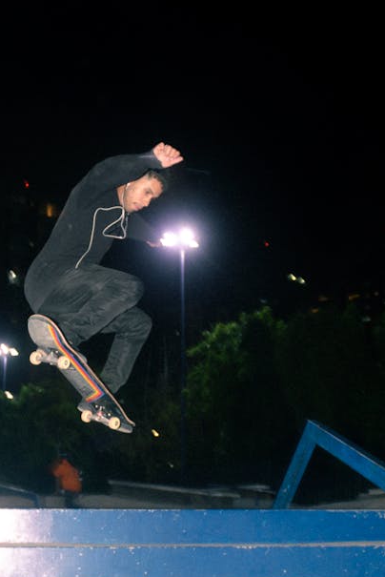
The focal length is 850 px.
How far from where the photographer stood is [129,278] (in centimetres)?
591

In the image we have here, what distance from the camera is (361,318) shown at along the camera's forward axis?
28113mm

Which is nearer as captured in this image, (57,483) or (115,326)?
(115,326)

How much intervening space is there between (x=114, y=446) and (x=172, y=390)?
3899mm

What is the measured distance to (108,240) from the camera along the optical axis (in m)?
5.71

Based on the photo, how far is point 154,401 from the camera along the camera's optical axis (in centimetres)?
3155

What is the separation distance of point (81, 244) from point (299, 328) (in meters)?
22.1

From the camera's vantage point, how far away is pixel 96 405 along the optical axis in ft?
19.2

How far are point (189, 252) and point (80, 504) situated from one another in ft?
84.1

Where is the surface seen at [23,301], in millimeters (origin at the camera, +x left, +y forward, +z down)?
(10055, 50555, 791)

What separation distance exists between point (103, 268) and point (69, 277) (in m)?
0.26

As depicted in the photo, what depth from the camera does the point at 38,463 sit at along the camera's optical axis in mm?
33613

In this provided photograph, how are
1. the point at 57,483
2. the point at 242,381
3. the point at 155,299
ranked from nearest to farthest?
the point at 57,483 → the point at 242,381 → the point at 155,299

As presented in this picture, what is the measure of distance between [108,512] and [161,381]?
33.9 meters

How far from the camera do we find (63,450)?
30308 mm

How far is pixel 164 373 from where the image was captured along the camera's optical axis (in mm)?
41030

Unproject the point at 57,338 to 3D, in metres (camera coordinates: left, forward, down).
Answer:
(0.88, 5.55, 0.32)

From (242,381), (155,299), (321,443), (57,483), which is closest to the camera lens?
(321,443)

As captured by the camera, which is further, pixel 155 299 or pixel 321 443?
pixel 155 299

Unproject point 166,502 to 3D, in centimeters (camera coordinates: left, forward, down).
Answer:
(69, 2239, 568)

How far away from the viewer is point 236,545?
453 centimetres

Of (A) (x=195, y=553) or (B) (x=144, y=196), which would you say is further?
(B) (x=144, y=196)

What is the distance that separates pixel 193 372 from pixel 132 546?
27163 millimetres
